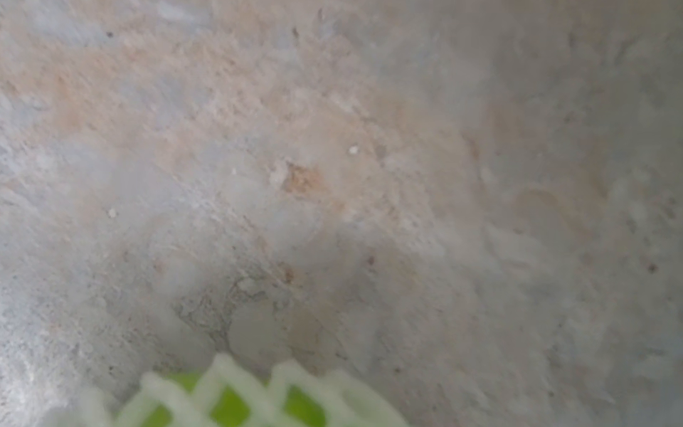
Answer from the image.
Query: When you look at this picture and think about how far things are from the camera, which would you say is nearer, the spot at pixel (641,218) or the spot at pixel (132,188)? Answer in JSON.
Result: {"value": "spot at pixel (132,188)"}
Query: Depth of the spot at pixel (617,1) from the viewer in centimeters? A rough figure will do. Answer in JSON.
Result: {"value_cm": 12}
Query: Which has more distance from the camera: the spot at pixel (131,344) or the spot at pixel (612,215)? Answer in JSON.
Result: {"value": "spot at pixel (612,215)"}
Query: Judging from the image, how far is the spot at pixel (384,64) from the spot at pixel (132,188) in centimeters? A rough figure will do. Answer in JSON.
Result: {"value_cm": 6}
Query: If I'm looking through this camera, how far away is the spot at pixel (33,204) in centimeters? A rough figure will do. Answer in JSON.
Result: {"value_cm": 9}
